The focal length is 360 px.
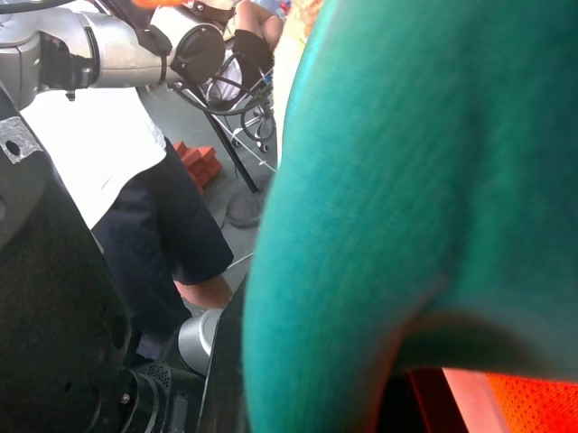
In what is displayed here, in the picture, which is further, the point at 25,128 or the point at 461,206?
the point at 25,128

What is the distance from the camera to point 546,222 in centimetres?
4.6

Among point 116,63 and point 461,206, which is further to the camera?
point 116,63

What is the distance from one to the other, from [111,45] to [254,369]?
0.329 metres

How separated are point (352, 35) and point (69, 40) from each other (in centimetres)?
30.2

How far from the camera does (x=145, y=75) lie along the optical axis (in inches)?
13.48

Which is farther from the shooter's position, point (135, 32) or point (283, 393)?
point (135, 32)

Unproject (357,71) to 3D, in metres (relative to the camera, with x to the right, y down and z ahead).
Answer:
(0.010, -0.019, 0.046)

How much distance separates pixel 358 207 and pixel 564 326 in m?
0.037

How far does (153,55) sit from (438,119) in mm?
354

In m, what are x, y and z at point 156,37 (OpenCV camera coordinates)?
(-0.121, -0.170, 0.336)

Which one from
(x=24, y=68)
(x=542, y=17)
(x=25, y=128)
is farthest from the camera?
(x=24, y=68)

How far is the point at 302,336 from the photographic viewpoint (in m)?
0.047

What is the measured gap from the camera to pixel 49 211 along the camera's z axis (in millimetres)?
121

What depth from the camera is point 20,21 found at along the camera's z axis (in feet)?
0.795

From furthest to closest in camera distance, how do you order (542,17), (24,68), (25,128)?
1. (24,68)
2. (25,128)
3. (542,17)

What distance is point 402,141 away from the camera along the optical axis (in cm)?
4.6

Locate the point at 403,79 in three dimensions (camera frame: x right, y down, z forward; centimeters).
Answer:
(1.5, -1.7, 4.5)

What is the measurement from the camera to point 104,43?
0.291 m

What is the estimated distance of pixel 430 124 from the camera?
4.5cm

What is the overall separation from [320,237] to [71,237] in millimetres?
121

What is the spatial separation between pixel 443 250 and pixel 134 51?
0.347 metres

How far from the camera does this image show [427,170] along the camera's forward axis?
46 mm
